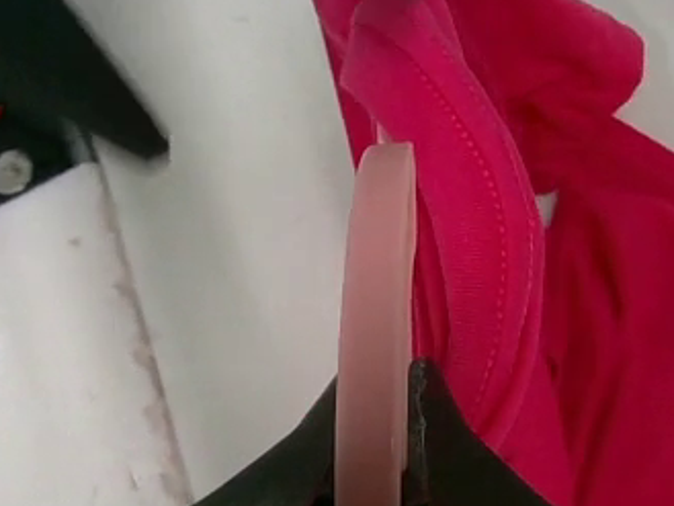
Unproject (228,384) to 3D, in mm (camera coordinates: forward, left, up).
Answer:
(451, 58, -72)

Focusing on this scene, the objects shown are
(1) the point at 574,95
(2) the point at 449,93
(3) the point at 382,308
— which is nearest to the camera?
(3) the point at 382,308

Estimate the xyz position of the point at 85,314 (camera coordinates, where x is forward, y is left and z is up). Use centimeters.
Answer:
(49.2, 14.6, -3.6)

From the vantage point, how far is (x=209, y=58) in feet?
1.69

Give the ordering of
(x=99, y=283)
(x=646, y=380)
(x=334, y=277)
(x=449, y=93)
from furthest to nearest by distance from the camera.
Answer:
(x=99, y=283) > (x=334, y=277) > (x=646, y=380) > (x=449, y=93)

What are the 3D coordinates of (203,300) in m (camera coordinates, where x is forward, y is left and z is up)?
(0.470, 0.074, -0.027)

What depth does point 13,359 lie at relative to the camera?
1.640ft

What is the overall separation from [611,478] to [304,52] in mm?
300

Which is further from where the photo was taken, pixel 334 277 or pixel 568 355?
pixel 334 277

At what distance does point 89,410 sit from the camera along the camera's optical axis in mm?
472

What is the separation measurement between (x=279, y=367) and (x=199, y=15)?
0.24 m

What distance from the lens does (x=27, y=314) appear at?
0.51 meters

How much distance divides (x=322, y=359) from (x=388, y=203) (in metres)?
0.34

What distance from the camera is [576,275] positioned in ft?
1.27

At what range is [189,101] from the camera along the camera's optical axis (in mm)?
512

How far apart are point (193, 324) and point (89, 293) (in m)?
0.07

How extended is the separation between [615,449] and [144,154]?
0.849 ft

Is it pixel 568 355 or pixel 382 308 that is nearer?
pixel 382 308

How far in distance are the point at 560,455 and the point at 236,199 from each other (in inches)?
9.25

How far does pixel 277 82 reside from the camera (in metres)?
0.49

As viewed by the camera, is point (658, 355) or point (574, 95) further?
point (574, 95)

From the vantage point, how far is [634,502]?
0.35m

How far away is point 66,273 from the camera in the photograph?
50.4 cm
